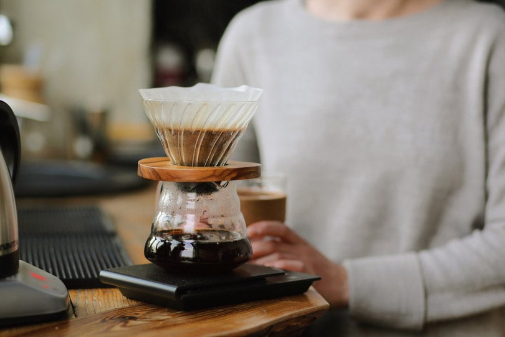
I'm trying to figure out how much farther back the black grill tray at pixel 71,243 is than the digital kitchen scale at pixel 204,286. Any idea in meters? 0.272 metres.
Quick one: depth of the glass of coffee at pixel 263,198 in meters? 1.024 metres.
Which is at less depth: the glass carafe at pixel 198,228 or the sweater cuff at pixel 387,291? The glass carafe.
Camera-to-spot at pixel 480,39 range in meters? 1.234 metres.
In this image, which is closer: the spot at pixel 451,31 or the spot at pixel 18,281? The spot at pixel 18,281.
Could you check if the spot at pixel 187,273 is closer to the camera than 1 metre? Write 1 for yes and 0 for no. 1
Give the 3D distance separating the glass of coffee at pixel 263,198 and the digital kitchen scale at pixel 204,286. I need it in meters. 0.213 metres.
